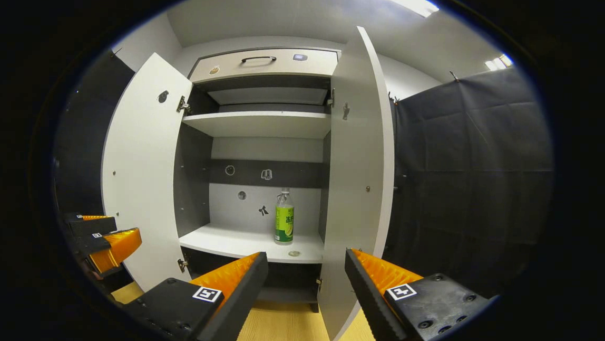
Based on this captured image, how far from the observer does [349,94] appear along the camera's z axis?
0.956 feet

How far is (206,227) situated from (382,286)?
712 mm

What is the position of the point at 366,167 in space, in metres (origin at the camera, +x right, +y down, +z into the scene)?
(0.088, -0.005, 0.223)

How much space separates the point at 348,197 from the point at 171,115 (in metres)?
0.51

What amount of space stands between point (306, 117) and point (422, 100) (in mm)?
995

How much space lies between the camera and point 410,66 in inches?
83.50

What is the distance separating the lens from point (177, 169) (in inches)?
16.62

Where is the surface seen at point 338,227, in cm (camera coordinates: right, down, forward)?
(7.5, 13.3, 32.6)

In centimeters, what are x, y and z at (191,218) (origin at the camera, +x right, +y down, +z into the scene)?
(-41.6, 20.0, 50.9)

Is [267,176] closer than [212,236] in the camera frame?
No

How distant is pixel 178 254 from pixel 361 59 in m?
0.72

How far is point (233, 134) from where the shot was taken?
65.4 centimetres

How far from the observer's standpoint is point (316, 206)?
28.96 inches

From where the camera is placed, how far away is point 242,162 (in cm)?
70.9

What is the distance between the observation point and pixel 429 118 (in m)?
0.82

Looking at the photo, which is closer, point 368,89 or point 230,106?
point 368,89

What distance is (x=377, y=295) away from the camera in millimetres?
63

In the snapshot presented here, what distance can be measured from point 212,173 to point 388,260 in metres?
1.32

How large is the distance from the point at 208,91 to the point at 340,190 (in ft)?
1.97

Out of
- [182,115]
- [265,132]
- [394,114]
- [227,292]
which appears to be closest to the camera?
[227,292]

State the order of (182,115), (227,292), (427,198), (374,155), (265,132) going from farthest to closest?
(427,198)
(265,132)
(182,115)
(374,155)
(227,292)

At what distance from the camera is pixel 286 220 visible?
537 mm

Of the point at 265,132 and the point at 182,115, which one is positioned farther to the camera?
the point at 265,132
